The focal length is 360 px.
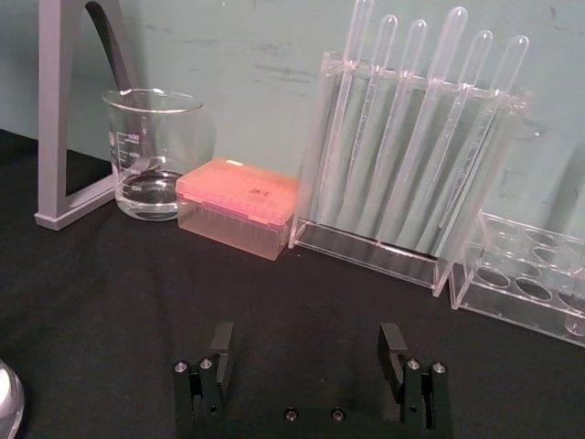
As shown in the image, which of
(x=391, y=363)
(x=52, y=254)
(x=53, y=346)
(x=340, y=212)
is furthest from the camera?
(x=340, y=212)

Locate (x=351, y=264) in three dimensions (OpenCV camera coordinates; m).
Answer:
(0.062, 0.046, 0.364)

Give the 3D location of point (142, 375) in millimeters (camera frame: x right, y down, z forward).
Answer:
(-94, 99, 227)

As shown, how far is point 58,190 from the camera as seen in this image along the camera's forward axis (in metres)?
0.330

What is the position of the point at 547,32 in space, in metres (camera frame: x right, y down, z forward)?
(0.206, -0.150, 0.286)

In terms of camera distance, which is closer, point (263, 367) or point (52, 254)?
point (263, 367)

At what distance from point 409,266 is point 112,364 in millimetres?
282

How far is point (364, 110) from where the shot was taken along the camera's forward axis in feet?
1.146

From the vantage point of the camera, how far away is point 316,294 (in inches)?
12.49

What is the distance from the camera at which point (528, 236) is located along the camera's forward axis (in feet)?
1.120

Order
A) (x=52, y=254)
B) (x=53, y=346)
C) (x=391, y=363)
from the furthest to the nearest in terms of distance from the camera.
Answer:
(x=52, y=254)
(x=53, y=346)
(x=391, y=363)

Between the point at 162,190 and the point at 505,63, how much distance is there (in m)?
0.334

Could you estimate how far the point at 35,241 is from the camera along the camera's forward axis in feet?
1.051

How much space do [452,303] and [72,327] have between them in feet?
1.021

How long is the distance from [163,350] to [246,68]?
0.284m

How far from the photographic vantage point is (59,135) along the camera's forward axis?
31.5 centimetres

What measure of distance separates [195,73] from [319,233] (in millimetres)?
225

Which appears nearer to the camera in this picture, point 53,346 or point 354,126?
point 53,346

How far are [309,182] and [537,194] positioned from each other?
220 millimetres

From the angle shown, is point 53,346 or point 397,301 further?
point 397,301

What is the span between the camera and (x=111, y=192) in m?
0.395

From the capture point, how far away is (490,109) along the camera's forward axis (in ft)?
0.968

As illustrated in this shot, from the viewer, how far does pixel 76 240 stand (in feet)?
1.084
